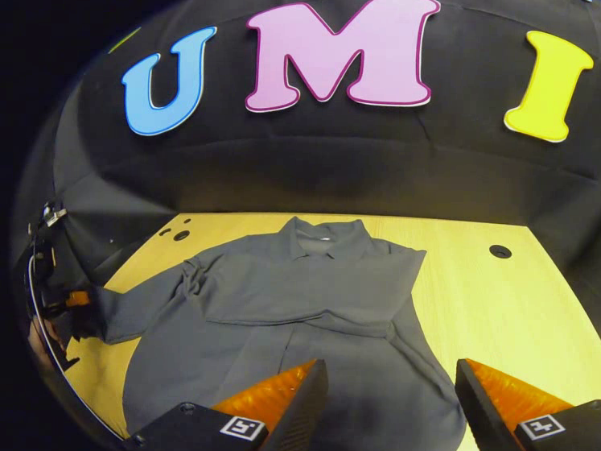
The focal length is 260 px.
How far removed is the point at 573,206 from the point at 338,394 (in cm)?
71.7

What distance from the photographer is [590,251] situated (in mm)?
343

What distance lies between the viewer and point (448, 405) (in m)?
0.195

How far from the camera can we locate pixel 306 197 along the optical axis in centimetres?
66.2

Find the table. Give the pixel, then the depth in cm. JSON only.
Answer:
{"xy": [516, 321], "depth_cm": 27.6}

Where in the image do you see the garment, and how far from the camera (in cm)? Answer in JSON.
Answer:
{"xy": [323, 337], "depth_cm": 34.1}

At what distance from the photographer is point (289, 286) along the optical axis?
45.6 cm

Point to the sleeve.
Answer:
(140, 306)

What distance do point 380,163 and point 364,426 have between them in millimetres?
534

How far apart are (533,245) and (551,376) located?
15.98 inches

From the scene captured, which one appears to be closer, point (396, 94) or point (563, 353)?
point (563, 353)

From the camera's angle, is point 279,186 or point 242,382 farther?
point 279,186

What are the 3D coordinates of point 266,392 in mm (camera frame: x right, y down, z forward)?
(-24, 88, 101)

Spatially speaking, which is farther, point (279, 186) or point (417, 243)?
point (279, 186)

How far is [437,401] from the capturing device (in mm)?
206

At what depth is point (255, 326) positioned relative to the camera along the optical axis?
1.238 feet

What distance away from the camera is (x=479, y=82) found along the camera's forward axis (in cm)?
31.4

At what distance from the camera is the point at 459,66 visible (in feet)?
1.014

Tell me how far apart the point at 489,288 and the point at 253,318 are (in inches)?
16.62

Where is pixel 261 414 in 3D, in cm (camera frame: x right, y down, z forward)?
(-2.5, 8.5, 8.0)
